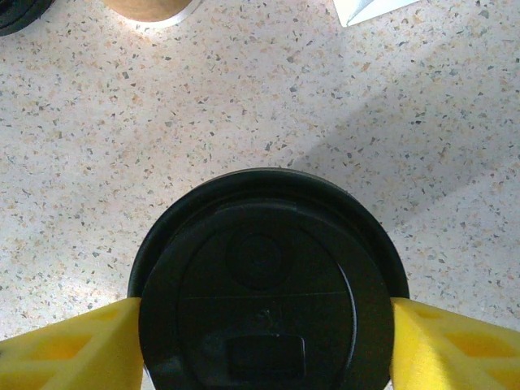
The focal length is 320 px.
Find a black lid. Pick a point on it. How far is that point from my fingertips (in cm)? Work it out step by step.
Where the fingertips would meet: pixel (265, 316), depth ~ 9.3 cm
Black lid: pixel (264, 288), depth ~ 8.6 cm
Forward = object depth - fingertip depth = 8.6 - 9.3 = -0.7 cm
Right of the fingertips ~ -0.1 cm
Down from the fingertips ~ -1.0 cm
Straight-line distance = sqrt(forward**2 + right**2 + down**2) = sqrt((-0.7)**2 + (-0.1)**2 + (-1.0)**2) = 1.2 cm
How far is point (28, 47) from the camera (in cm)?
19.7
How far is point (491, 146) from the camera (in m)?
0.180
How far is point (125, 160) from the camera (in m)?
0.196
